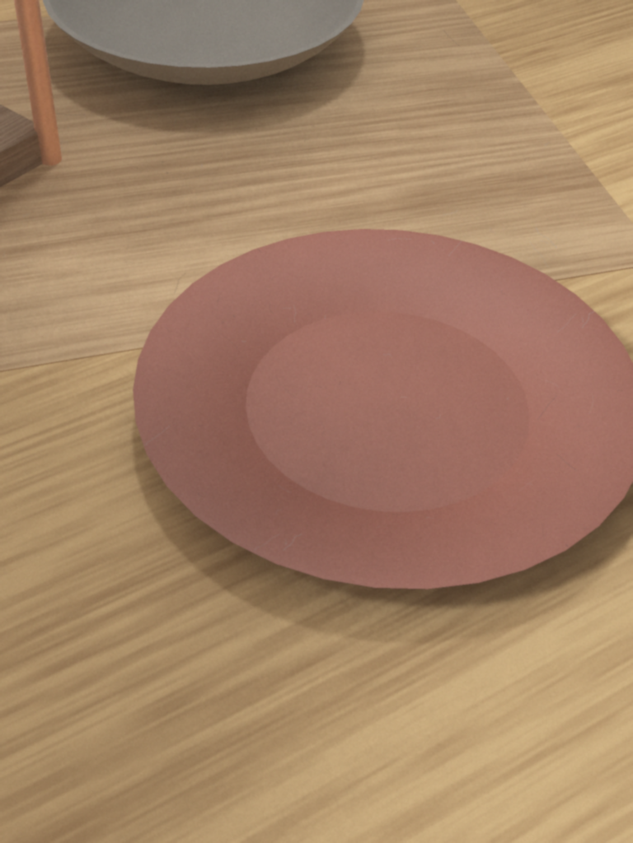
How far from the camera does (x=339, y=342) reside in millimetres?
432

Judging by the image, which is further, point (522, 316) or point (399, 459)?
point (522, 316)

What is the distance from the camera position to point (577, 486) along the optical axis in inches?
14.73

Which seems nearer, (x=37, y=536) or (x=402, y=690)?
(x=402, y=690)

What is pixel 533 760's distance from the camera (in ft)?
1.052

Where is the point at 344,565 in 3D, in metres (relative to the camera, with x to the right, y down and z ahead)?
(0.008, 0.043, 0.347)

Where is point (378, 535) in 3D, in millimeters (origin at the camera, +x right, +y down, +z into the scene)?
(19, 35, 360)

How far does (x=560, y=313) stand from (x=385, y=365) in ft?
0.228

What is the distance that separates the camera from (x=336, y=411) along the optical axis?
0.406 metres

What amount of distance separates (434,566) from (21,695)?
0.125 metres

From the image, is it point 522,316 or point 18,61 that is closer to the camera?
point 522,316

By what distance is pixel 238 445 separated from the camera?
0.389 metres

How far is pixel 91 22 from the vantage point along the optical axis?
0.584 m

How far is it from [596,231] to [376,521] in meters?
0.195

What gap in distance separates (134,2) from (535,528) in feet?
1.284

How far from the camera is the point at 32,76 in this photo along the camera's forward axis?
0.483 meters

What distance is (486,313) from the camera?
1.441 feet
